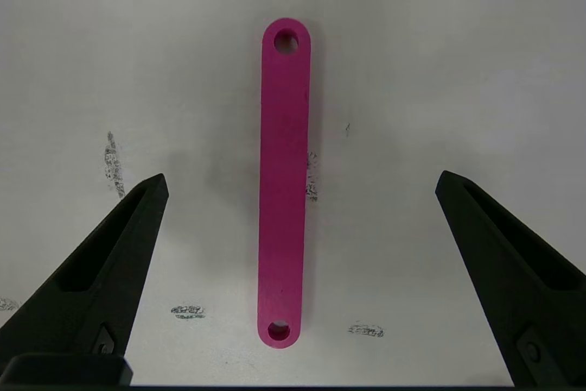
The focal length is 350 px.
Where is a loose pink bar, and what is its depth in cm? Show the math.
Location: (282, 180)
Opposite edges: (259, 182), (307, 184)
Apparent size = √((307 - 259)² + (184 - 182)²) = 48 px
Physical size ≈ 1.8 cm
Depth = focal length × physical size / apparent size = 350 × 1.8 / 48 = 13.1 cm
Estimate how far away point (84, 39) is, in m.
0.135
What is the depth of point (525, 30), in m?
0.132
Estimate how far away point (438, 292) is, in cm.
14.8
